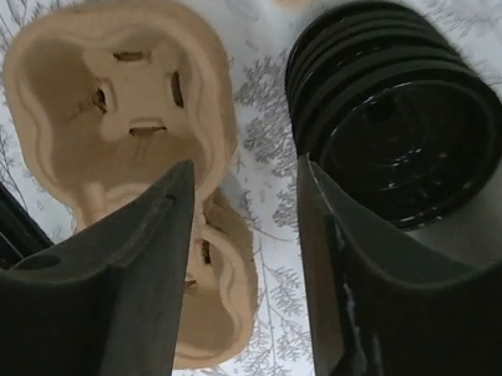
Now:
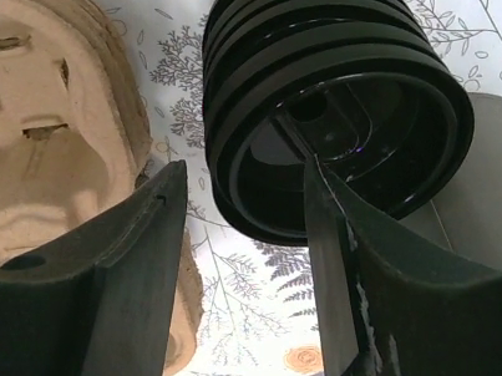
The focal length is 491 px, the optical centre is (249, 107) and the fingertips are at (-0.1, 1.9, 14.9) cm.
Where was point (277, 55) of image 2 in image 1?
[359, 68]
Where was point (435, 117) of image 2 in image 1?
[475, 128]
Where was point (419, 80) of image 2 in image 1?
[469, 90]
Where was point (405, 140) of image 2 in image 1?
[454, 146]
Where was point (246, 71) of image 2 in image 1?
[332, 82]
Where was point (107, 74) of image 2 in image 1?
[219, 80]
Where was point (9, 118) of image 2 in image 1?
[121, 118]
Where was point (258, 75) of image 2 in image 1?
[341, 84]
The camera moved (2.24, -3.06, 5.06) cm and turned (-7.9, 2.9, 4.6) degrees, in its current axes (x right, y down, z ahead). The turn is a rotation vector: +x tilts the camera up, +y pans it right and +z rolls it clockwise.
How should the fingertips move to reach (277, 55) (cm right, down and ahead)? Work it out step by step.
Match in image 1: (359, 68)
Lens distortion: small
Corrected for the turn = (359, 68) rotated by (7.9, -2.9, -4.6) degrees = (329, -8)
Shift in y = -8 - 55 = -63 px
Pixels from centre = -8 - 107 = -115 px
Depth = (focal length * move down - pixels from centre * move ahead) / shift = (491 * (-3.06) - (-115) * 5.06) / (-63) = (-1502.46 - (-581.9)) / (-63) = -920.56 / (-63) = 14.6 cm
Right of the camera = (x - centre x) * depth / focal length = (277 - 249) * 14.6 / 491 = 0.8 cm
Down from the camera = (y - centre y) * depth / focal length = (55 - 107) * 14.6 / 491 = -1.5 cm
Offset = (right, down, depth) - fingertips = (0.8, -1.5, 14.6) - (-0.1, 1.9, 14.9) = (0.9, -3.4, -0.3) cm
Between the fingers? no
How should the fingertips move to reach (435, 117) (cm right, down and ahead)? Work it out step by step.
Match in image 1: (475, 128)
Lens distortion: small
Corrected for the turn = (475, 128) rotated by (7.9, -2.9, -4.6) degrees = (445, 44)
Shift in y = 44 - 117 = -73 px
Pixels from centre = 44 - 107 = -63 px
Depth = (focal length * move down - pixels from centre * move ahead) / shift = (491 * (-3.06) - (-63) * 5.06) / (-73) = (-1502.46 - (-318.78)) / (-73) = -1183.68 / (-73) = 16.2 cm
Right of the camera = (x - centre x) * depth / focal length = (435 - 249) * 16.2 / 491 = 6.1 cm
Down from the camera = (y - centre y) * depth / focal length = (117 - 107) * 16.2 / 491 = 0.3 cm
Offset = (right, down, depth) - fingertips = (6.1, 0.3, 16.2) - (-0.1, 1.9, 14.9) = (6.2, -1.6, 1.3) cm
Between the fingers? no
